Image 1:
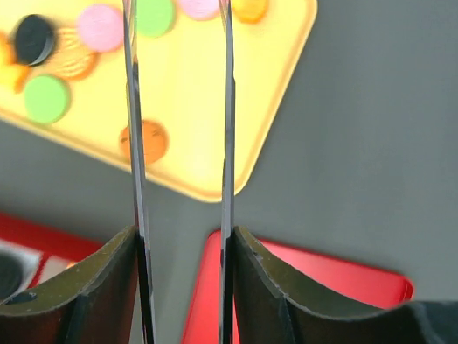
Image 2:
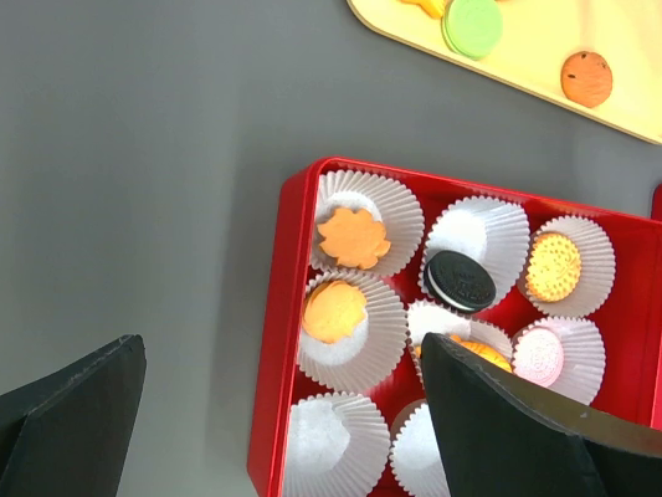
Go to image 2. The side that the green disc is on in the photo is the right.
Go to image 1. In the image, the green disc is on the left.
